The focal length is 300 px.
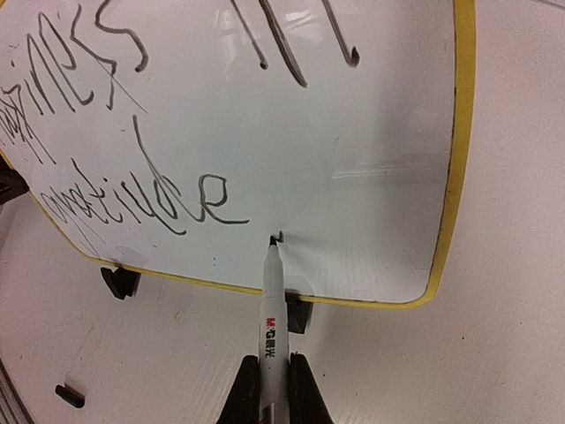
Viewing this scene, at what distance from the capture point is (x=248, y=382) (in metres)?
0.074

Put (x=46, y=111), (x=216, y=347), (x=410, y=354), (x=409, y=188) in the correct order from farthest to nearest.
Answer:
(x=216, y=347), (x=410, y=354), (x=46, y=111), (x=409, y=188)

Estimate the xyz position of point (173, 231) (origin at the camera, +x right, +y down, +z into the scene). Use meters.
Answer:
(-0.058, 0.010, 0.165)

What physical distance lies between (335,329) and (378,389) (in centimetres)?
4.8

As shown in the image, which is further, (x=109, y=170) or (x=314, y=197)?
(x=109, y=170)

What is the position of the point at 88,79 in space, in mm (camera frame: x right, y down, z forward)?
(-77, -55, 101)

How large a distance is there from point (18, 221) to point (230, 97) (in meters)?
0.524

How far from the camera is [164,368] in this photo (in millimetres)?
209

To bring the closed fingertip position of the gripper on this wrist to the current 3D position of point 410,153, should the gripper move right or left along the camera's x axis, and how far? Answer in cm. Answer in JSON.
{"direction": "right", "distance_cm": 3.9}

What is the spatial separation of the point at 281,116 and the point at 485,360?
17.9 centimetres

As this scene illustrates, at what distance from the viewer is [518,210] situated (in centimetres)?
16.2

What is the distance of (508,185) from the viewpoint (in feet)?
0.560

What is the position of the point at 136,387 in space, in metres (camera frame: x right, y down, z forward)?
(-0.118, 0.147, 0.210)

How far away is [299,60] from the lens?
0.253 ft

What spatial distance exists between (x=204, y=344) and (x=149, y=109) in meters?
0.170

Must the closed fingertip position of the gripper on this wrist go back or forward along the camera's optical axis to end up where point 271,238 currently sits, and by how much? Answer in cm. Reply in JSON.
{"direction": "forward", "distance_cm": 4.5}

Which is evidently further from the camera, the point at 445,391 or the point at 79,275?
the point at 79,275

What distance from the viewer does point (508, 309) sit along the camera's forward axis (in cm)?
14.4

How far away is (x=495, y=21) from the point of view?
22.1 centimetres

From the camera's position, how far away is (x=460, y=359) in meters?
0.146

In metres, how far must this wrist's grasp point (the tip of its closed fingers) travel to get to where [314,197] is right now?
0.062

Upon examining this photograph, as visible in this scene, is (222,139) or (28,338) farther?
(28,338)

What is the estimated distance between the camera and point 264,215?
0.131m

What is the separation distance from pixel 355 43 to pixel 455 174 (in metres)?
0.051

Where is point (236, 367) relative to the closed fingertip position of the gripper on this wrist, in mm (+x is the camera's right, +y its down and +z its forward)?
(-30, 56, 98)

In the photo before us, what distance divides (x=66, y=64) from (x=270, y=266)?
0.406 ft

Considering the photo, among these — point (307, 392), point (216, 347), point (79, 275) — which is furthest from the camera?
point (79, 275)
